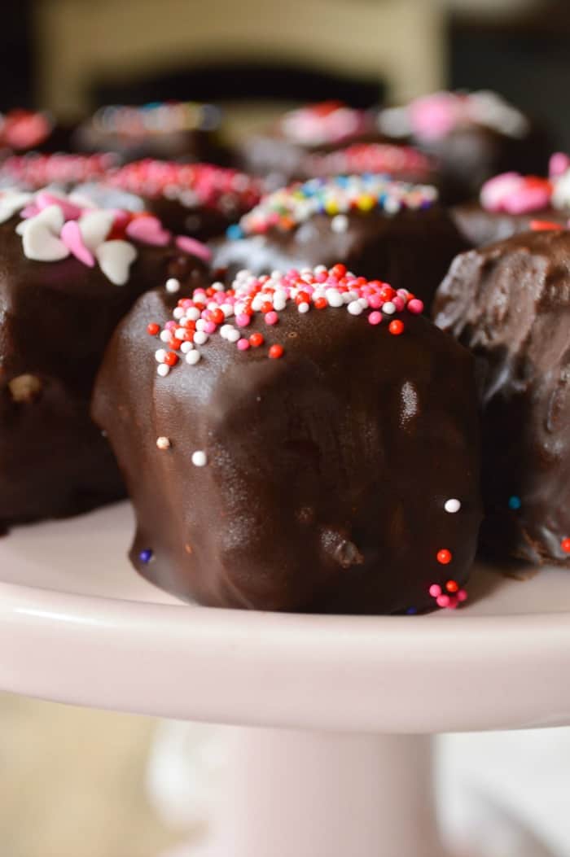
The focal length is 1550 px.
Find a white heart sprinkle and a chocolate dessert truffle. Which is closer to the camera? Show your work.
White heart sprinkle: at (45, 237), depth ≈ 20.8 cm
Chocolate dessert truffle: at (295, 447), depth ≈ 17.9 cm
Depths: 17.9 < 20.8
Closer: chocolate dessert truffle
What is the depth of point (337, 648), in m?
0.161
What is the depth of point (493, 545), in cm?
19.9
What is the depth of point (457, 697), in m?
0.161
